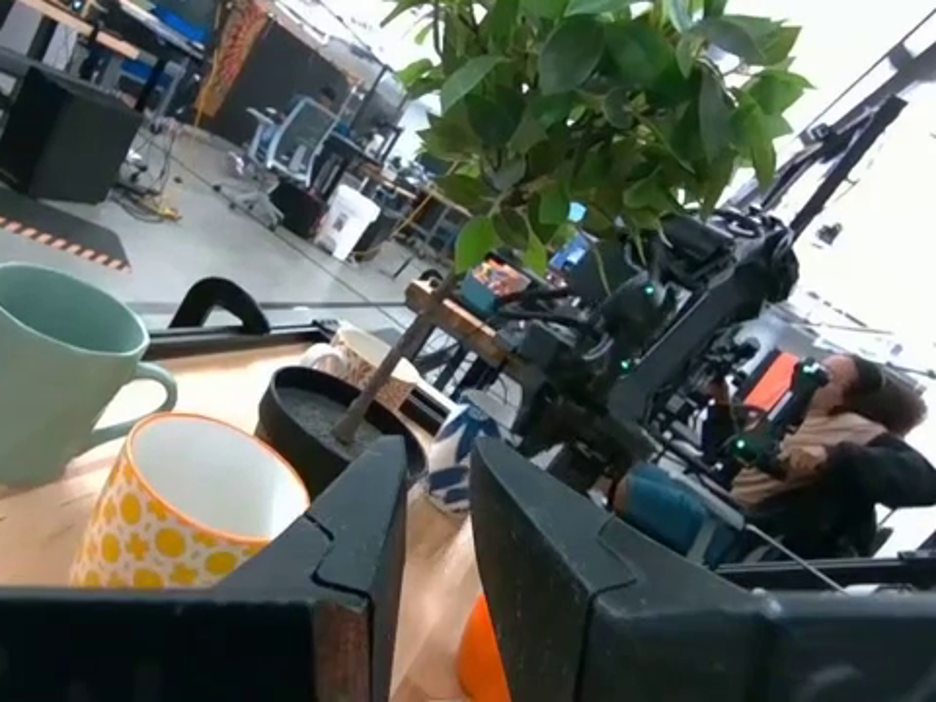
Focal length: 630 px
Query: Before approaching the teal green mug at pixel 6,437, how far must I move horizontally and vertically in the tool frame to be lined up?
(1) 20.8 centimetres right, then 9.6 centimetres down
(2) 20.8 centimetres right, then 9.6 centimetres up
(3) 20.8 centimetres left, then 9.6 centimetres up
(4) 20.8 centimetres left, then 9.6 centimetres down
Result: (4)
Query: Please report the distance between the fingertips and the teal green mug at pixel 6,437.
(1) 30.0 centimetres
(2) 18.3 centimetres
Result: (1)
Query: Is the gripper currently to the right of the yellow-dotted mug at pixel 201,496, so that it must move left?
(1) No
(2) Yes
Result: (2)
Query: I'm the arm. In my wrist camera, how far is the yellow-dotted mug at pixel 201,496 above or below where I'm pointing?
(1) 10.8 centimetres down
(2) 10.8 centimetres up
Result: (1)
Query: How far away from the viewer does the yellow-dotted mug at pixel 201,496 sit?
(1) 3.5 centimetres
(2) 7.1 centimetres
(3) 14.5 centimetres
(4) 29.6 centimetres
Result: (4)
